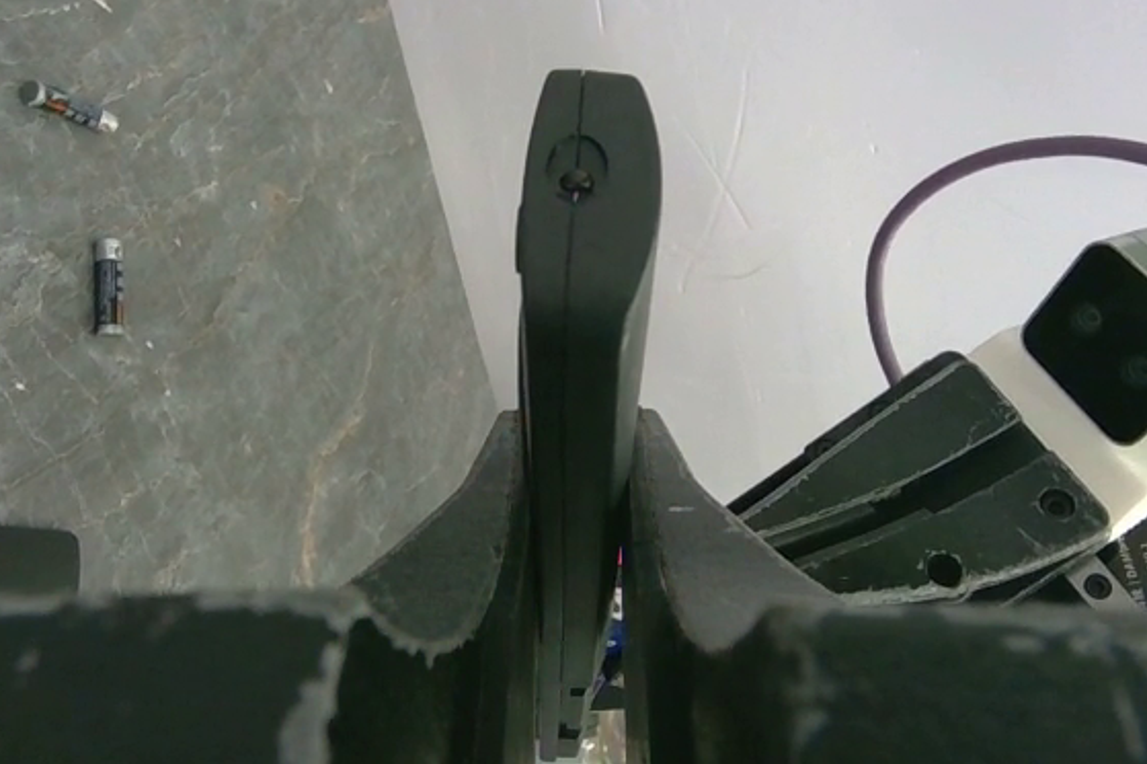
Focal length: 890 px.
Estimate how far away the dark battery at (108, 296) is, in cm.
38.8
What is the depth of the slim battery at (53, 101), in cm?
34.8
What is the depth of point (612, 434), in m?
0.094
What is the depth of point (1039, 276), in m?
0.732
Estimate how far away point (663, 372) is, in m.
0.816
